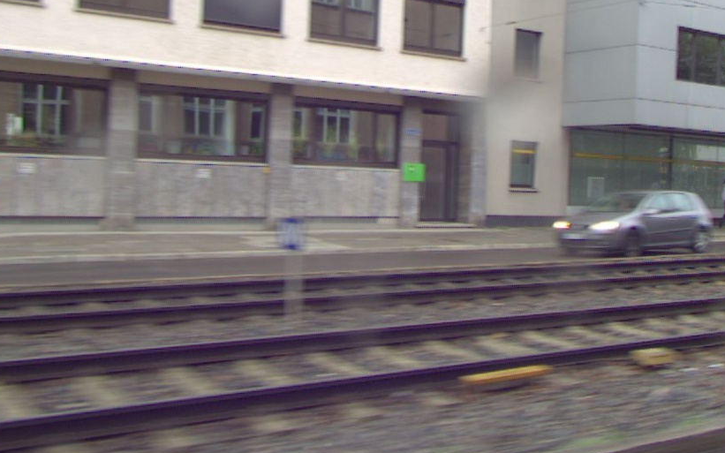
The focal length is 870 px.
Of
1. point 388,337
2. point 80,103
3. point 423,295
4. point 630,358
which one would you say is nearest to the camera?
point 630,358

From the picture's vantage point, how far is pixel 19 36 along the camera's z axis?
18.7 meters

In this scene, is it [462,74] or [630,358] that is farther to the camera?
[462,74]

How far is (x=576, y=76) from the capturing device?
1066 inches

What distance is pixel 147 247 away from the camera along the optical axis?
53.9ft

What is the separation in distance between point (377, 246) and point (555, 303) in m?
9.73

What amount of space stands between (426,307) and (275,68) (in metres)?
13.7

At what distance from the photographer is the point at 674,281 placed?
517 inches

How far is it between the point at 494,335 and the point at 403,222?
16.0m

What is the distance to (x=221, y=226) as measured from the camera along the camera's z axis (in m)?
21.1

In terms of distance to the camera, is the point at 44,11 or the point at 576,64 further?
the point at 576,64

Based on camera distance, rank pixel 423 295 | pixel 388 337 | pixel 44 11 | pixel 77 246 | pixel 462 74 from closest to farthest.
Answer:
1. pixel 388 337
2. pixel 423 295
3. pixel 77 246
4. pixel 44 11
5. pixel 462 74

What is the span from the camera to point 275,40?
72.4ft

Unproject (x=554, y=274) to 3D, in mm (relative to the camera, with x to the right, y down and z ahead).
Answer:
(3027, 720, 13884)

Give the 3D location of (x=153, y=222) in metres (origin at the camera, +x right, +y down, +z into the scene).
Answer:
(-5.02, -0.11, 20.71)

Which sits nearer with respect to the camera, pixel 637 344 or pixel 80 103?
pixel 637 344

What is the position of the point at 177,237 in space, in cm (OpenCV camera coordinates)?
(-387, 23, 1819)

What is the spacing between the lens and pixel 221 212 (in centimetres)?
2170

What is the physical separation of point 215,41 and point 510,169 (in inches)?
418

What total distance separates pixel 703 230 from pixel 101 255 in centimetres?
1352

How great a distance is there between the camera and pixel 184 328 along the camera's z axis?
26.6 feet

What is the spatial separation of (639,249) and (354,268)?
24.8 feet

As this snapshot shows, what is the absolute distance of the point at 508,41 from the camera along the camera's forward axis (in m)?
26.4
